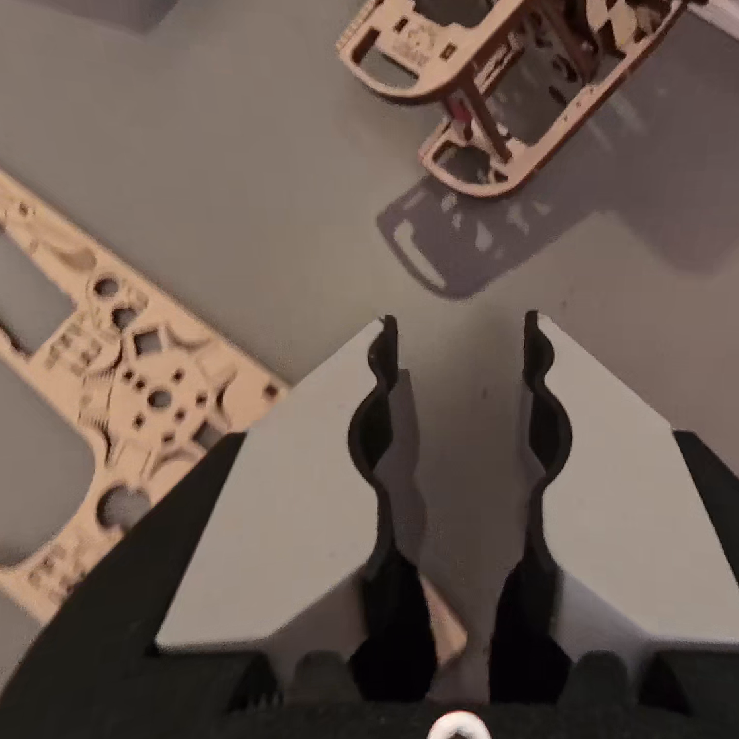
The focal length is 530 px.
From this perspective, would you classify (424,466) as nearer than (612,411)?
No

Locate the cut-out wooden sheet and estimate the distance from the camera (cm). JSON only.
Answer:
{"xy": [59, 327], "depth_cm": 19.4}

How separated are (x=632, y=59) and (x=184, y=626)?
15.6 cm

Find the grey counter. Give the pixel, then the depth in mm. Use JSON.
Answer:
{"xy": [726, 361], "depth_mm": 159}

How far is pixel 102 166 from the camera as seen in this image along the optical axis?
204 millimetres

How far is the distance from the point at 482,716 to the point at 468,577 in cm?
11.4

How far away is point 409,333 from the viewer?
17.7 centimetres

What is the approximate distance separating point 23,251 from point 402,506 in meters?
0.15

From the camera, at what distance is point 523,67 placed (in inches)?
7.50

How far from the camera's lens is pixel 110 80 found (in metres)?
0.21

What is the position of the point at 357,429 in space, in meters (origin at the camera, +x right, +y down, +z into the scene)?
(0.000, 0.011, 0.098)

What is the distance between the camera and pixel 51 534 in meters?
0.18

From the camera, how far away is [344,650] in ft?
0.24

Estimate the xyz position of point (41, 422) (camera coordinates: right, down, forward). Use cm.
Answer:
(-9.7, 1.7, 18.7)

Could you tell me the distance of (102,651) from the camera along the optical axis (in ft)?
0.22

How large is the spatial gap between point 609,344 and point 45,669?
15.9 centimetres

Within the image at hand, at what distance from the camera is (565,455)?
87 millimetres
